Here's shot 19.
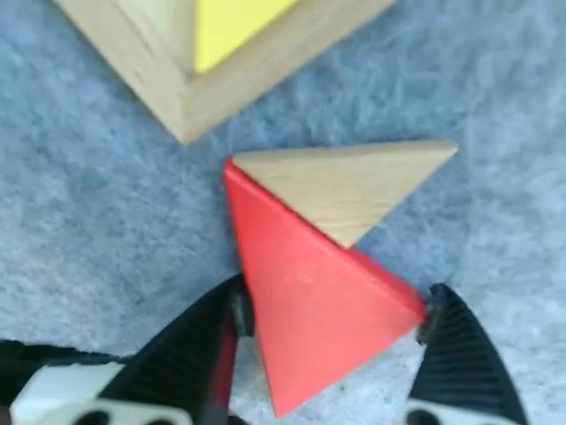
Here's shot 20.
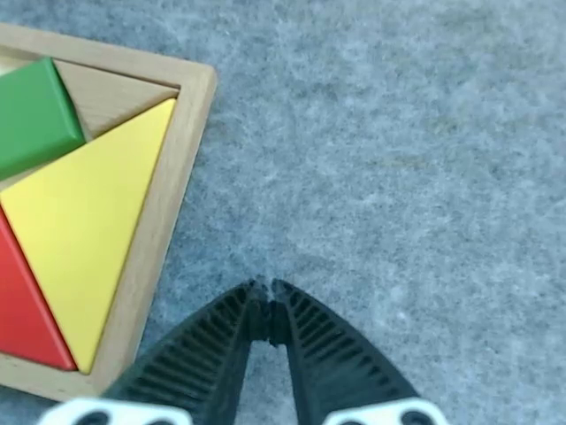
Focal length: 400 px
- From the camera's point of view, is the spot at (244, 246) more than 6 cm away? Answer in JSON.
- {"result": true}
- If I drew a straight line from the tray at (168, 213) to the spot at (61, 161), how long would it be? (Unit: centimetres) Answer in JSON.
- {"result_cm": 4.1}
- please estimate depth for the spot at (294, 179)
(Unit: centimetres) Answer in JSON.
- {"result_cm": 14.4}
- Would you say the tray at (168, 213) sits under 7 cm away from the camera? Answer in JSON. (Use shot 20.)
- {"result": false}
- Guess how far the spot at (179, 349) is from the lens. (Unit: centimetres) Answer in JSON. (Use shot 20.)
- {"result_cm": 9.4}
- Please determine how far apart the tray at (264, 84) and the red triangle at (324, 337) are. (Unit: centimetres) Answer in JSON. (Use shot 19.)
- {"result_cm": 7.0}
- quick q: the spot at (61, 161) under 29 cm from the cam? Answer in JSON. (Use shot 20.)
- {"result": true}
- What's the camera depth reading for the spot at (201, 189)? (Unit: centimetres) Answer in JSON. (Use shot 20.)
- {"result_cm": 14.4}
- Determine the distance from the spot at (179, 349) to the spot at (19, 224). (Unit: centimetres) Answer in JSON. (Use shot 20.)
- {"result_cm": 8.0}
